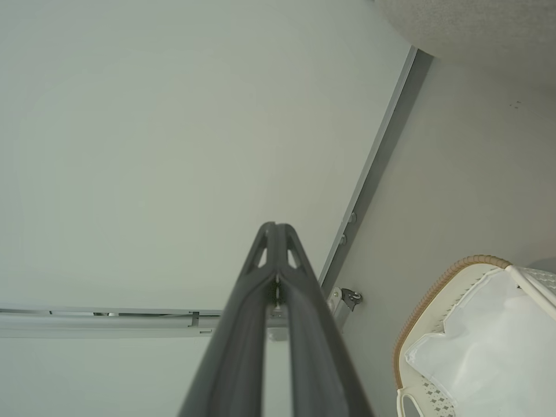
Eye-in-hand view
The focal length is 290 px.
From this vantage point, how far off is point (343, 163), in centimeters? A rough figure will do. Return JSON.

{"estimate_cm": 74}

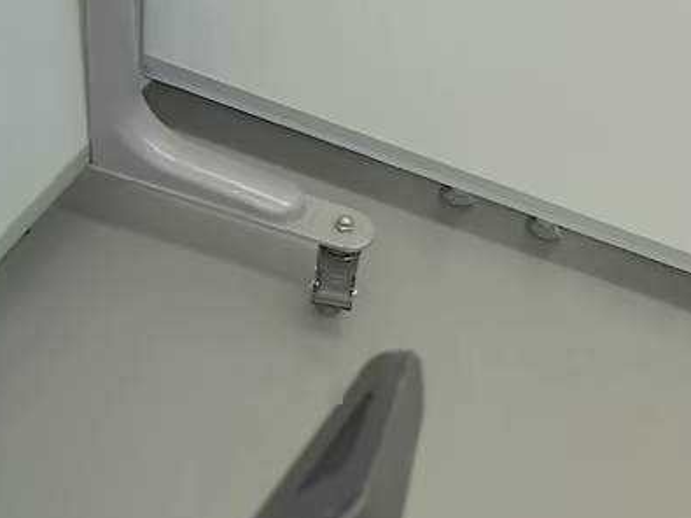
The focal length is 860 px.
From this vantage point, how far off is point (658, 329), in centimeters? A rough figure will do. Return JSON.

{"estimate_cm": 76}

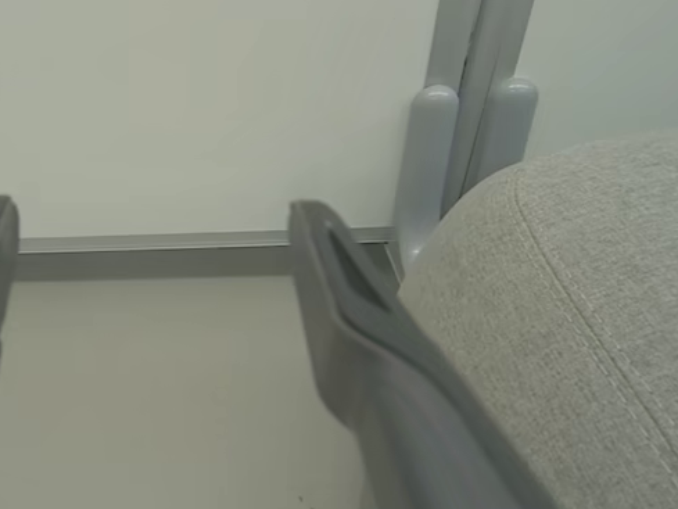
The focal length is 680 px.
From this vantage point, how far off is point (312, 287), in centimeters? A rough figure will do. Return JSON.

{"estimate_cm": 10}

